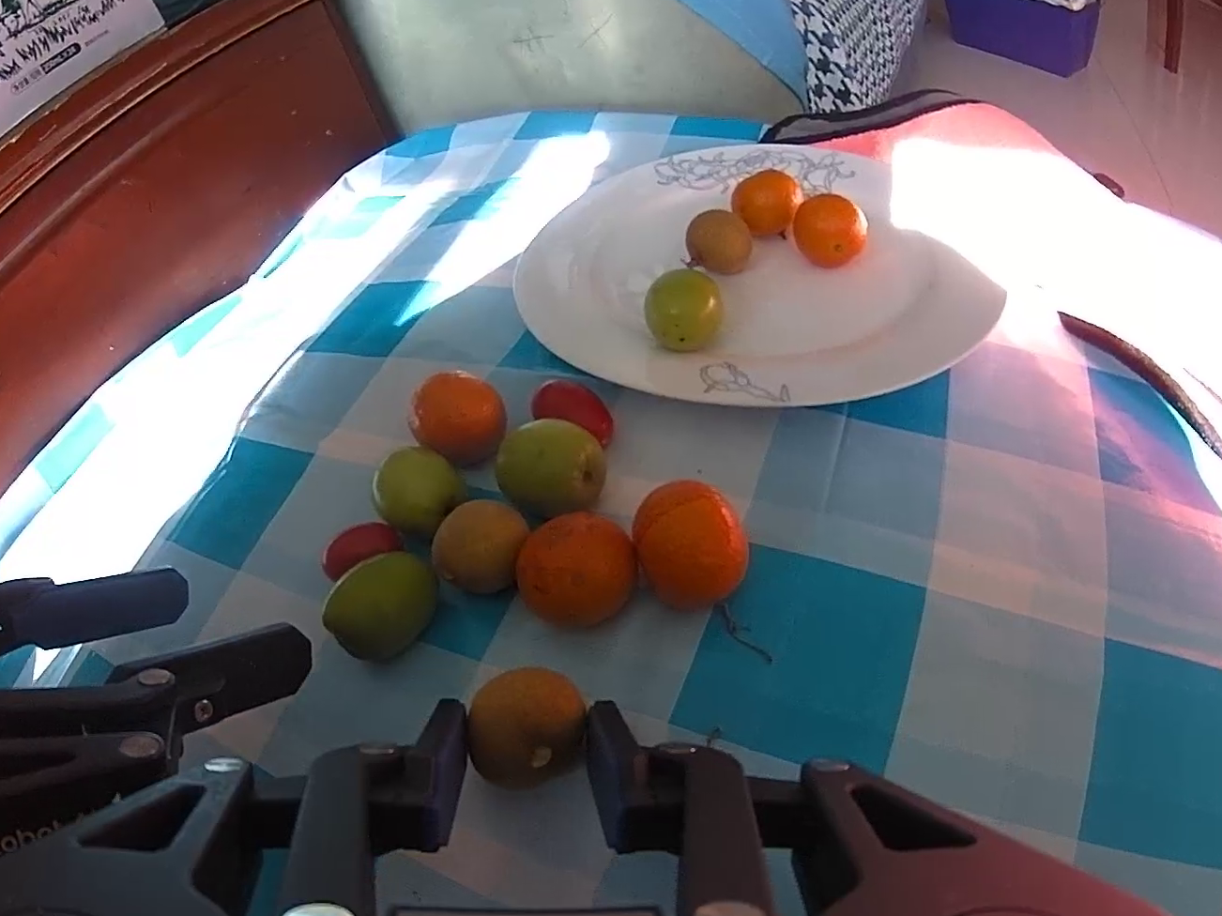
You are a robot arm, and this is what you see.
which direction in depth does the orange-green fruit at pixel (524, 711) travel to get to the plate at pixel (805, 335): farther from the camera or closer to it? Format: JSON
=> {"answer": "farther"}
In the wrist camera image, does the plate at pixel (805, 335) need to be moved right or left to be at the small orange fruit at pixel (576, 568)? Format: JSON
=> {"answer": "left"}
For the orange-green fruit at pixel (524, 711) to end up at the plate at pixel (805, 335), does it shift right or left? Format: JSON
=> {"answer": "right"}
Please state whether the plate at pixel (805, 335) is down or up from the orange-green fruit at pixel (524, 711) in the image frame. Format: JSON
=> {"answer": "up"}
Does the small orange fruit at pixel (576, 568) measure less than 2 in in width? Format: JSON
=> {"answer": true}
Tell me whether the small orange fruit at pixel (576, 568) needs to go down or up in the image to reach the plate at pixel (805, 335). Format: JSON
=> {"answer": "up"}
